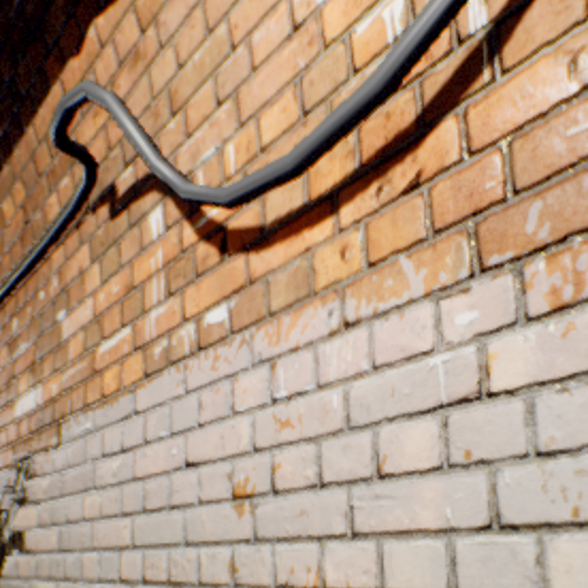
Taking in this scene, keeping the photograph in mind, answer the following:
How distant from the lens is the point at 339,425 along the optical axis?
3.93 ft

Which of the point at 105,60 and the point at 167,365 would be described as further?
the point at 105,60

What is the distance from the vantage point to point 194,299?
1748mm

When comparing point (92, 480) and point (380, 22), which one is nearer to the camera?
point (380, 22)

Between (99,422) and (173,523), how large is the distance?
628mm

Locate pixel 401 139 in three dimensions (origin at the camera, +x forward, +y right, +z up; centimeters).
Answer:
(121, 19, 25)

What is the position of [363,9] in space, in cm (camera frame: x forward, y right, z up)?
(135, 13, 49)

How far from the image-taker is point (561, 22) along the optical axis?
975 millimetres

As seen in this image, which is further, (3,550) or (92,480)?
(3,550)

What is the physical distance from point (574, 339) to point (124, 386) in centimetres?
148

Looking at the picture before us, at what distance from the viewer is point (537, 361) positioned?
0.88 meters

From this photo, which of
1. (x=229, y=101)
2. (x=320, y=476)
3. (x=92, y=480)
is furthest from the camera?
(x=92, y=480)

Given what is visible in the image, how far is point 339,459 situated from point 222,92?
3.19 feet

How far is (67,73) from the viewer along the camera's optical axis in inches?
98.3

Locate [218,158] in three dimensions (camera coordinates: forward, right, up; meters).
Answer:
(1.74, -0.17, 0.30)

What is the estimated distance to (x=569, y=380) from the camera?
2.75 ft

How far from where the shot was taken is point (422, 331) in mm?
1076

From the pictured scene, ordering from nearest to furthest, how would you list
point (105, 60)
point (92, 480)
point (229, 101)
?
point (229, 101)
point (92, 480)
point (105, 60)

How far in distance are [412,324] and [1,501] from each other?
7.78ft

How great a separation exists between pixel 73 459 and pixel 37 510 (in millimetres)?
406

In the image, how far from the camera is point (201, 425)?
1620 mm

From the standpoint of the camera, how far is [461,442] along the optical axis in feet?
3.15

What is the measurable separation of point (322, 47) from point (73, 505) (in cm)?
163
